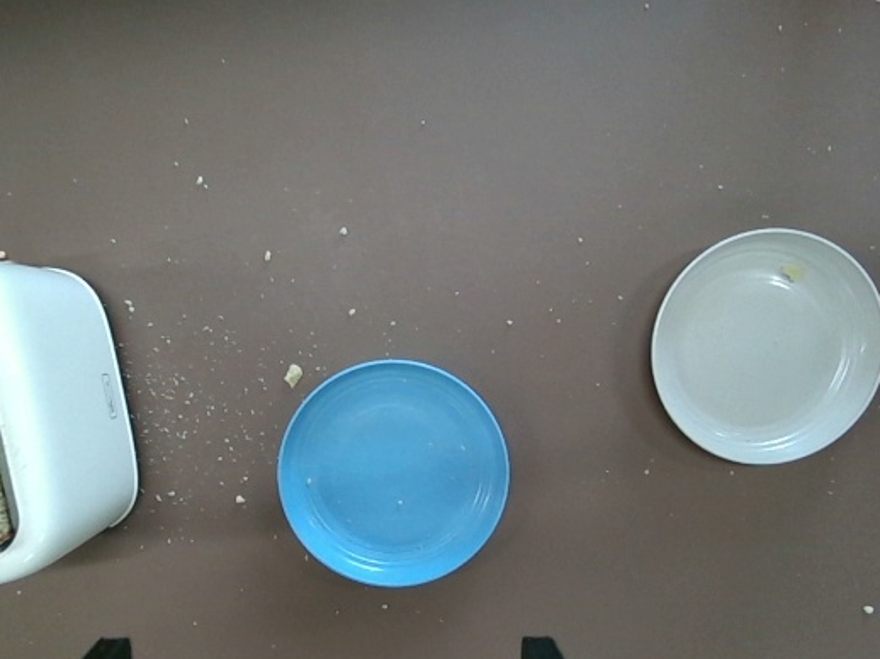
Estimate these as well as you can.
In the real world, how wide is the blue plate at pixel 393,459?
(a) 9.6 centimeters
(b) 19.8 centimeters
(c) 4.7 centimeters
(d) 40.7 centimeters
b
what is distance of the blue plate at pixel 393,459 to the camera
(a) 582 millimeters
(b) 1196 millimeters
a
